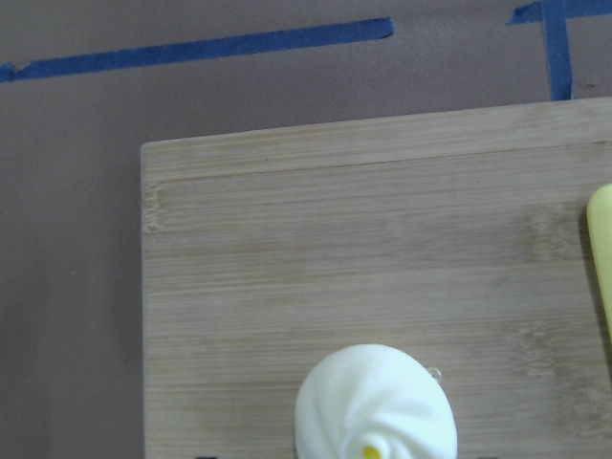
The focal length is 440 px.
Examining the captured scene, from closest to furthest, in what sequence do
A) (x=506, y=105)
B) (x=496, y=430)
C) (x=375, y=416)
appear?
(x=375, y=416) < (x=496, y=430) < (x=506, y=105)

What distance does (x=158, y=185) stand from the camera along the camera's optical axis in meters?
0.198

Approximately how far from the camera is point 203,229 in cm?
19.3

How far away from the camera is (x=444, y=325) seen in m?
0.177

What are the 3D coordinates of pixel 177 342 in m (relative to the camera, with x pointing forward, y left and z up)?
(0.189, 0.056, -0.049)

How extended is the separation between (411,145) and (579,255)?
0.079m

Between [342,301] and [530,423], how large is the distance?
0.278 ft

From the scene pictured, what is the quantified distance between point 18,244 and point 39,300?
0.031m

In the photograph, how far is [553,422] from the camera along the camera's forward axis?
16.8 centimetres

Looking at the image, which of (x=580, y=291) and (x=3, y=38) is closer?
(x=580, y=291)

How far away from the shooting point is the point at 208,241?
0.192 metres

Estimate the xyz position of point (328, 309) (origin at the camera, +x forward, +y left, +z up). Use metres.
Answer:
(0.183, -0.009, -0.034)

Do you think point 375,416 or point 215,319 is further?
point 215,319

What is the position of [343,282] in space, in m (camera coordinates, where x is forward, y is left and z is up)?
(0.184, -0.015, -0.023)

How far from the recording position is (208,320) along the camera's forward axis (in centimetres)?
18.9

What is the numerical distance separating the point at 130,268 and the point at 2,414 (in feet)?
0.307

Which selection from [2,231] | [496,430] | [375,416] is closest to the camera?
[375,416]

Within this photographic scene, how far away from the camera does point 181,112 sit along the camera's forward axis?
0.215 m

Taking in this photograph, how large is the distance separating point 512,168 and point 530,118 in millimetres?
23

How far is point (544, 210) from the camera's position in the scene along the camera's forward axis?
0.580ft

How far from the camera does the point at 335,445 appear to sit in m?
0.147

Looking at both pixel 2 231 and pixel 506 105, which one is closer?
pixel 506 105

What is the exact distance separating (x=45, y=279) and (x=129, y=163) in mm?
70
